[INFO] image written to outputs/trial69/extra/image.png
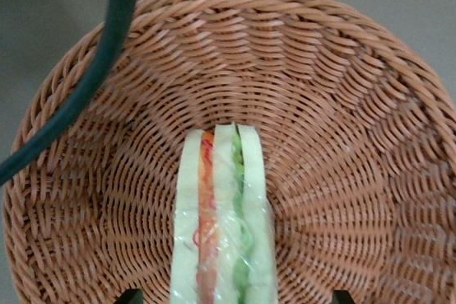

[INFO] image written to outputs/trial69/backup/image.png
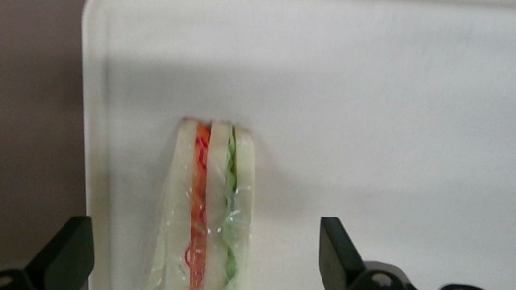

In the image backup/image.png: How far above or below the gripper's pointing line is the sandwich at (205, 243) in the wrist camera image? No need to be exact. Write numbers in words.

four centimetres down

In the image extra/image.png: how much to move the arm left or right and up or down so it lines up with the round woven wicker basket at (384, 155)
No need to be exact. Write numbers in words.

ten centimetres right; seven centimetres up

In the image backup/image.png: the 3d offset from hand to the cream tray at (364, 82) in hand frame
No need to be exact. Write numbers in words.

nine centimetres right; five centimetres up; eight centimetres forward

